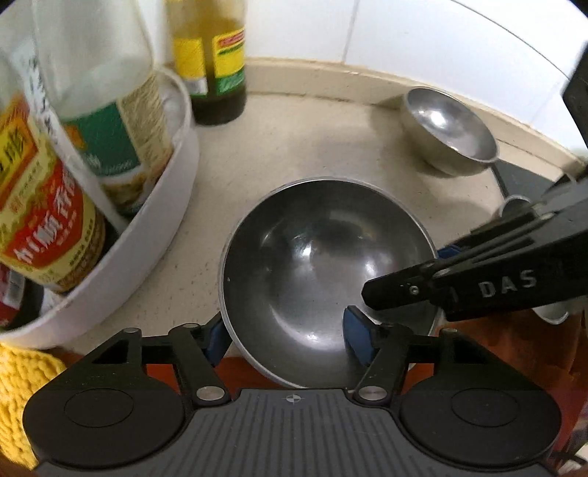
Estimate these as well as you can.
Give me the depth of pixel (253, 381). 0.155 m
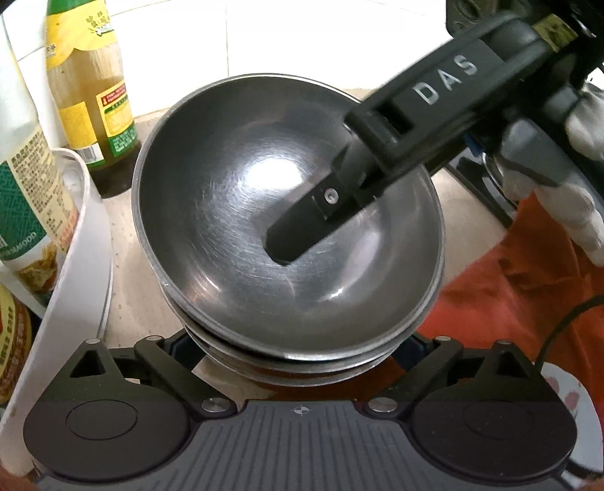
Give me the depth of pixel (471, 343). 0.142 m
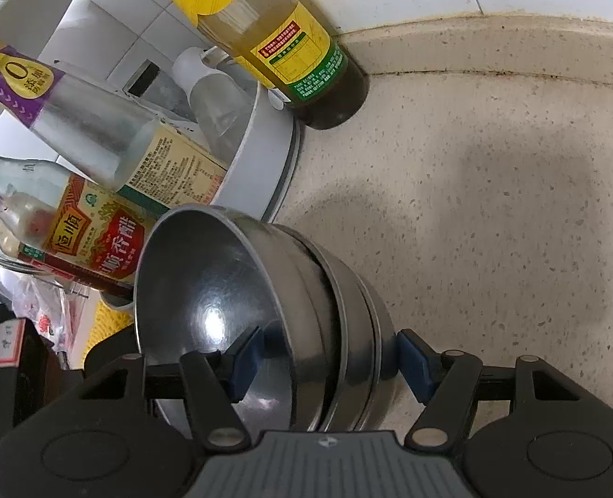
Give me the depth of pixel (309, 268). 0.113 m
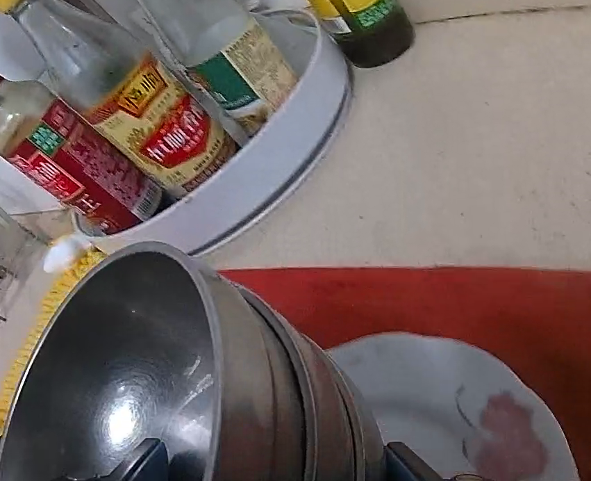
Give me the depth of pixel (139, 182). 0.409 m
